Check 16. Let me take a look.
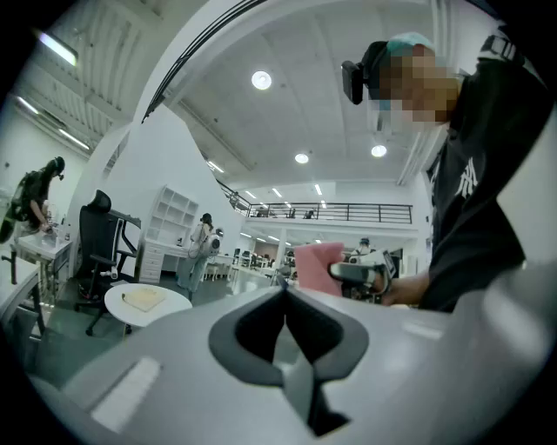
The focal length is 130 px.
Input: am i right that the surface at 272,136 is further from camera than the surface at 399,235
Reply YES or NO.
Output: YES
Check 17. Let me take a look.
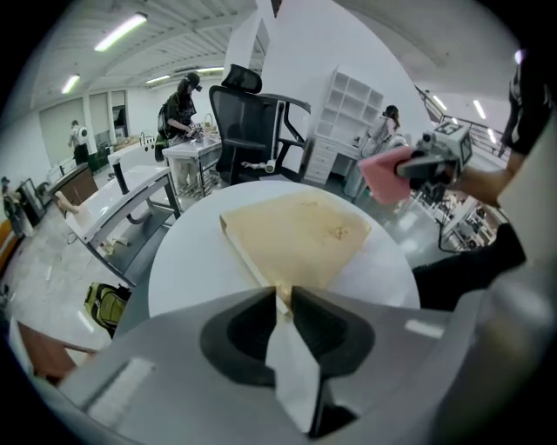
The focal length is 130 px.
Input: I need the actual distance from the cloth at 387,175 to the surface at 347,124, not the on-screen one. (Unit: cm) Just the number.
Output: 262
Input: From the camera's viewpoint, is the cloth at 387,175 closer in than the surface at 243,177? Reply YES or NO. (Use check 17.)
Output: YES
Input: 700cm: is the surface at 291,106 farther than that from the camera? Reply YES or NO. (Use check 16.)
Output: NO
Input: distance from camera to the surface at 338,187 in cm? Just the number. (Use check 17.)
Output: 238
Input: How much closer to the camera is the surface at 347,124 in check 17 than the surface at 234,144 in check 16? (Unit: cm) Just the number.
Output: 420
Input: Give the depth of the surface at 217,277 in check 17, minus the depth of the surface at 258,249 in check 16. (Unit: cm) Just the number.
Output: -874
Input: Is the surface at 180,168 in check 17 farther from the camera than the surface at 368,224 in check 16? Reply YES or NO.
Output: NO
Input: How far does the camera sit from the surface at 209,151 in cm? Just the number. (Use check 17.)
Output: 117
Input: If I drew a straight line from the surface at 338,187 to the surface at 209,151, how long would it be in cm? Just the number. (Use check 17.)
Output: 219
